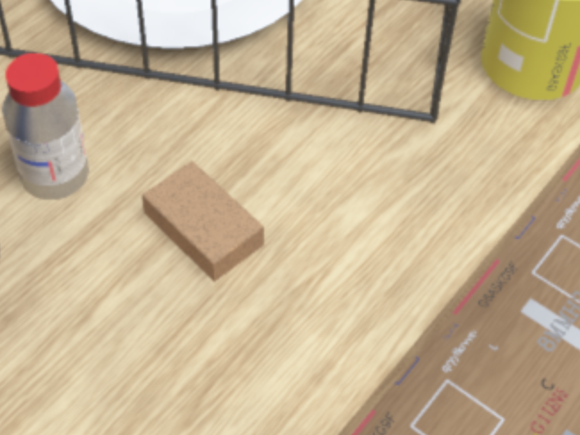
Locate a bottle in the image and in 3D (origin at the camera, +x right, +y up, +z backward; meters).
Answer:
(43,129), at (-0.142, 0.051, -0.627)

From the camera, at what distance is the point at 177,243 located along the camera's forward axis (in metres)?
0.659

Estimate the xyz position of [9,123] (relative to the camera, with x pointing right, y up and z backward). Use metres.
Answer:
(-0.163, 0.054, -0.630)

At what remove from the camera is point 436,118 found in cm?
72.1

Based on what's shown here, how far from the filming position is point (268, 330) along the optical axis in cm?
63.1

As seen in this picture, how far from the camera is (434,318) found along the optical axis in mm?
641

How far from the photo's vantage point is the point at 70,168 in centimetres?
66.4

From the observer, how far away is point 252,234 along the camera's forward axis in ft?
2.114

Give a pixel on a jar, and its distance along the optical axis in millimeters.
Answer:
(550, 0), 660 millimeters

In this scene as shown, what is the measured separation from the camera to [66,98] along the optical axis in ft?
2.076

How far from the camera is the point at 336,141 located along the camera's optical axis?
71.4 cm
